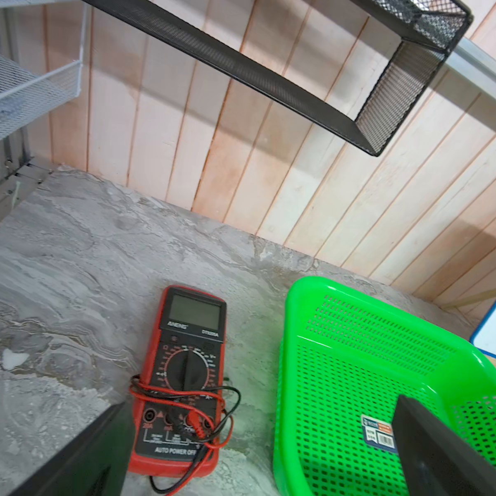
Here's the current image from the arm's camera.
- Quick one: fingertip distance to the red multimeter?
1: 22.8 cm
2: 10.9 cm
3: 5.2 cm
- 1
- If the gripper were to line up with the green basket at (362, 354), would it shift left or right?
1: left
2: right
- 2
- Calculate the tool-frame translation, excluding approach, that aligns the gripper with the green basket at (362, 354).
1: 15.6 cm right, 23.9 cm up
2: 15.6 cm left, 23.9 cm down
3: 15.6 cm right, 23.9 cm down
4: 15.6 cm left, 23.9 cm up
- 3
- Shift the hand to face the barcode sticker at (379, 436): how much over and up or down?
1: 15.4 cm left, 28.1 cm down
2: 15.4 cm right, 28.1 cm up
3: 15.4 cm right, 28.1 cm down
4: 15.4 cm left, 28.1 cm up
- 3
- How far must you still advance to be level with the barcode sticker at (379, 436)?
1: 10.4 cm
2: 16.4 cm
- 2
